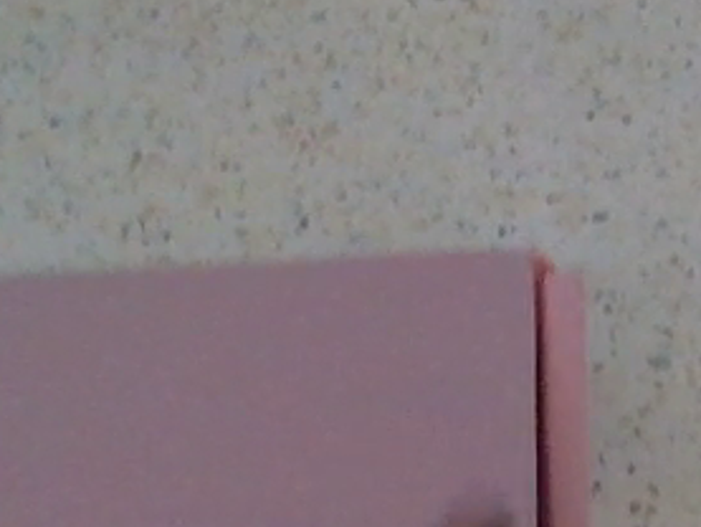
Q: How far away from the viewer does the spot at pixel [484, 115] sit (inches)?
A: It's roughly 9.3 inches from the lens.
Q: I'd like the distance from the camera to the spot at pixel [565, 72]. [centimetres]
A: Close to 24.2 centimetres.
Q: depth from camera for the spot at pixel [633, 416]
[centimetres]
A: About 17.7 centimetres.
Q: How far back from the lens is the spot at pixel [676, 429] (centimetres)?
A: About 17.4 centimetres from the camera.
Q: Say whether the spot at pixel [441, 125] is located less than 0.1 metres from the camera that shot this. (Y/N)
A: N
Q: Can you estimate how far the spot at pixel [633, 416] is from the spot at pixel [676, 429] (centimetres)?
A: I get 0.8 centimetres.
